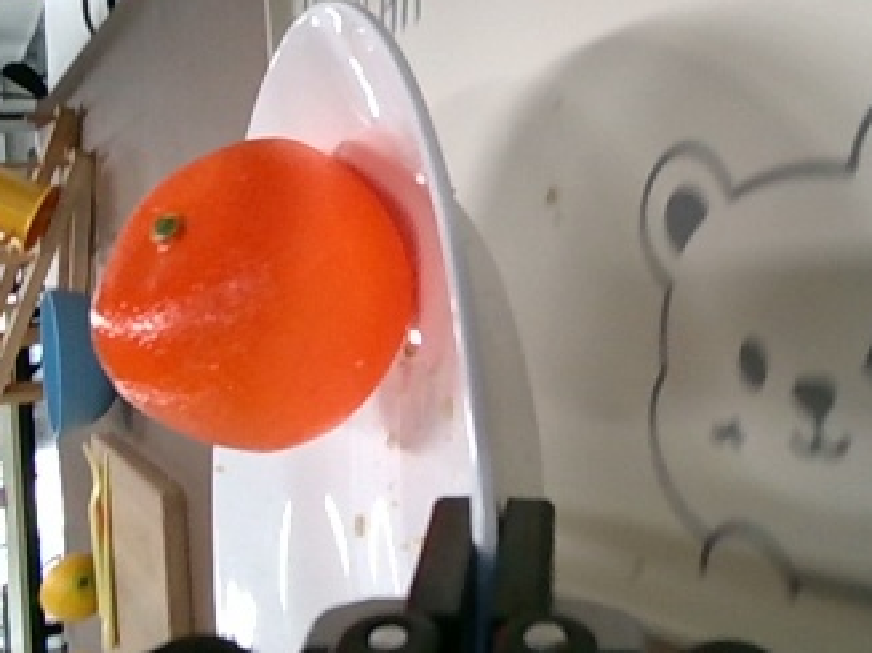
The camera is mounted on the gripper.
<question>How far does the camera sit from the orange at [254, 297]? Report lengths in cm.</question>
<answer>Close to 20.6cm.</answer>
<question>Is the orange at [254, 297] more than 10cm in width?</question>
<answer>No</answer>
